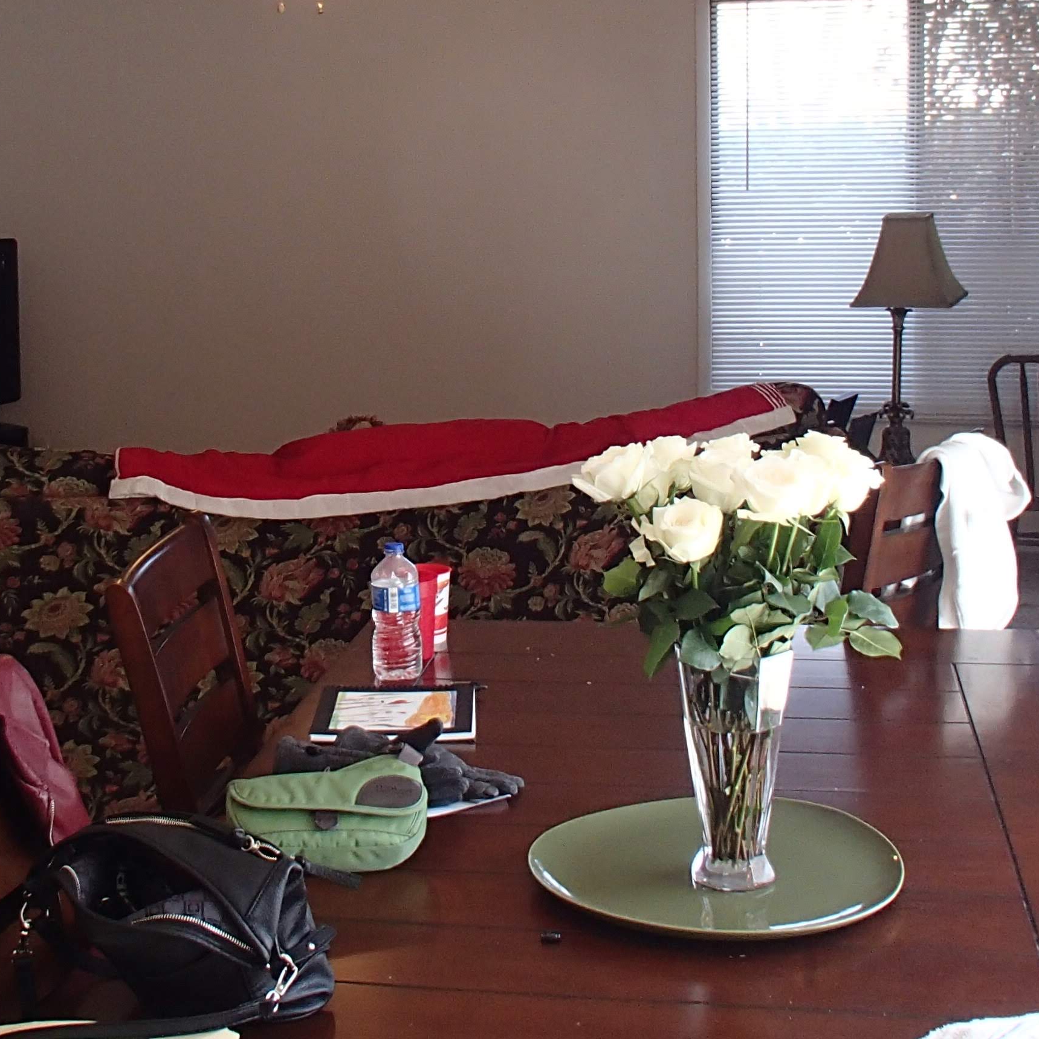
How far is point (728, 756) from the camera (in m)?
1.92
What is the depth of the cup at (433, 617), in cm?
296.5
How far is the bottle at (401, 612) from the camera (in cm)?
279.6
